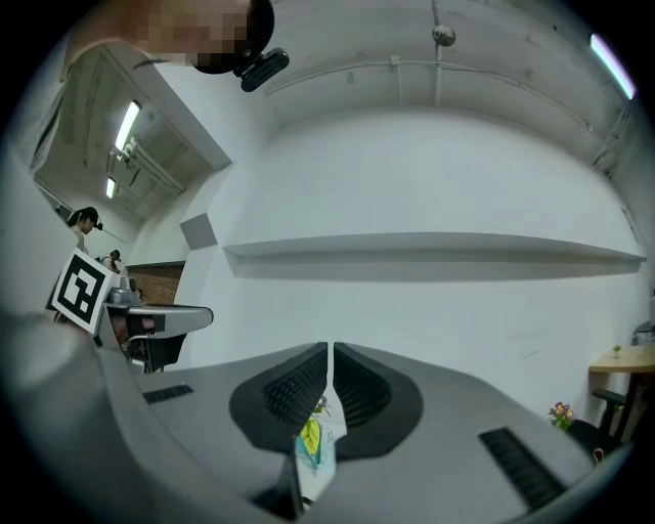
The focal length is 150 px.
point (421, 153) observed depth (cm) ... 76
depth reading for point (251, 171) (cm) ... 110
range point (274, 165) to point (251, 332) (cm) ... 126
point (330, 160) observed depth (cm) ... 94
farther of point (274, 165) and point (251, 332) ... point (274, 165)
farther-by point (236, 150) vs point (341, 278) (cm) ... 27
